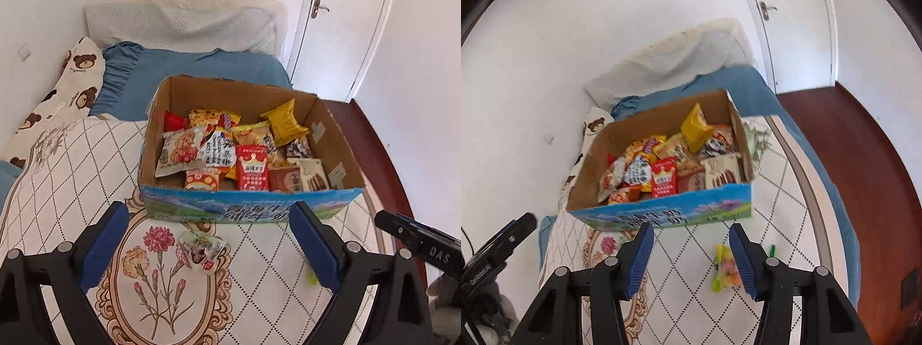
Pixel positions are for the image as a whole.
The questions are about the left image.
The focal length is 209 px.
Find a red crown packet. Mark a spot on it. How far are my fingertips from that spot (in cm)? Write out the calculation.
Where the fingertips would meet: at (209, 197), depth ~ 13.1 cm
Red crown packet: at (252, 172), depth ~ 35.6 cm
Ahead = object depth - fingertip depth = 35.6 - 13.1 = 22.5 cm
Right of the fingertips ~ 7.5 cm
Down from the fingertips ~ 1.6 cm
Straight-line distance = sqrt(ahead**2 + right**2 + down**2) = sqrt(22.5**2 + 7.5**2 + 1.6**2) = 23.8 cm
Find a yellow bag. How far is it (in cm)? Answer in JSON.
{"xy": [285, 123], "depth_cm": 39.7}
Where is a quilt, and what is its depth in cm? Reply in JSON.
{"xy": [70, 171], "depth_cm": 36.0}
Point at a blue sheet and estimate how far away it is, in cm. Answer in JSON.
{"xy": [206, 65], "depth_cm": 134.4}
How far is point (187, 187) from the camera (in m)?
0.298
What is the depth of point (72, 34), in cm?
114.2
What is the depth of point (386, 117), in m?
1.465
